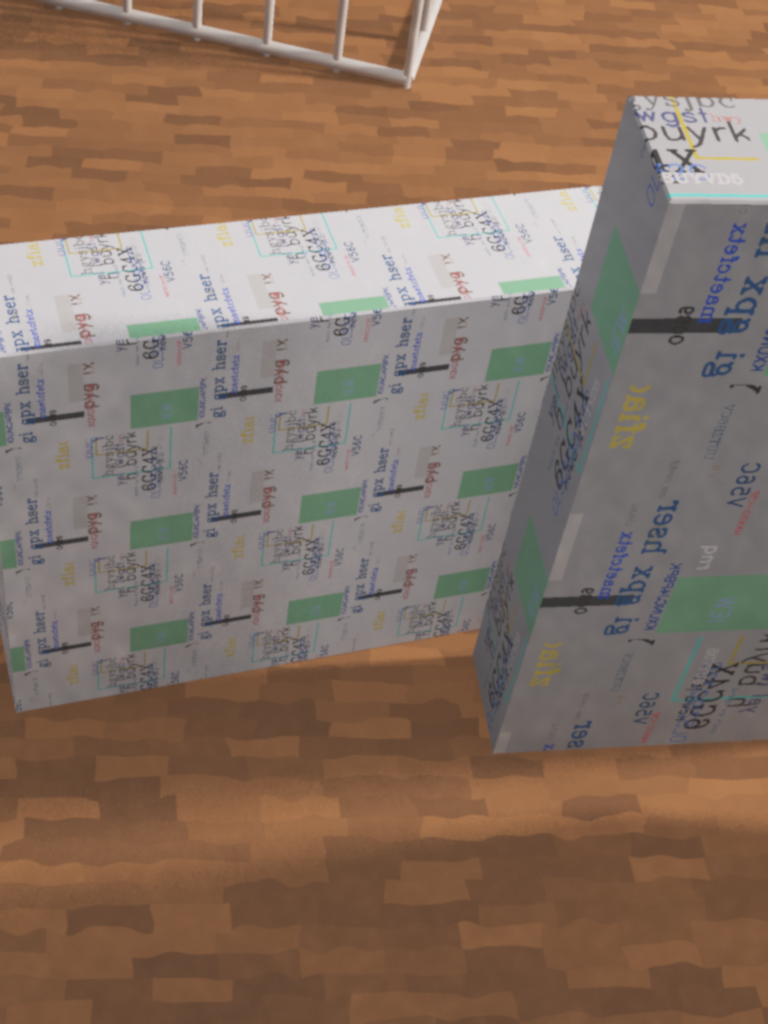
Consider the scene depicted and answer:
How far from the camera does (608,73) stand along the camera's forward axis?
3.359 feet

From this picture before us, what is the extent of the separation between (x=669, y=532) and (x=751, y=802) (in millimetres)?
163

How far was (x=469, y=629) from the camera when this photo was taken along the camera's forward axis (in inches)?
27.99

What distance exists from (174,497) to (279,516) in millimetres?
46

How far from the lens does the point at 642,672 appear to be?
2.092 ft

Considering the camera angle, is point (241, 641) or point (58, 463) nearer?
point (58, 463)

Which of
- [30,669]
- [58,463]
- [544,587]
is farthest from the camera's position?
[30,669]

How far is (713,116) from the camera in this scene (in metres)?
0.482

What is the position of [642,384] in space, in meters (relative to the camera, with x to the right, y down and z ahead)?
(0.083, -0.041, 0.508)

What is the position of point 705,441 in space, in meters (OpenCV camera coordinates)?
(0.108, -0.024, 0.534)

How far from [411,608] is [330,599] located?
0.137 feet

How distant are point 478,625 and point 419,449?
0.134 metres

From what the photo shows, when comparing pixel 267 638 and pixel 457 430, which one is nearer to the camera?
pixel 457 430

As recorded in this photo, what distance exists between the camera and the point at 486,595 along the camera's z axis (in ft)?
2.278

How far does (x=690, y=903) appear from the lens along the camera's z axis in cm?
63.6

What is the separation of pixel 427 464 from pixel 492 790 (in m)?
0.145

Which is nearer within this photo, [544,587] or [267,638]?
[544,587]

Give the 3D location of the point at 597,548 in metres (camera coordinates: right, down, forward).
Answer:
(0.077, 0.013, 0.571)

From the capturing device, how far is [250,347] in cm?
53.6

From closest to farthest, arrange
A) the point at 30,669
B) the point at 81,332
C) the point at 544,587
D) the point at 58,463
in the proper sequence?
the point at 81,332 → the point at 58,463 → the point at 544,587 → the point at 30,669

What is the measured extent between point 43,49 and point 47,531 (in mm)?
493

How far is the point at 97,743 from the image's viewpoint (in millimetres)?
651

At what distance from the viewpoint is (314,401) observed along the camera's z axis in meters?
0.566
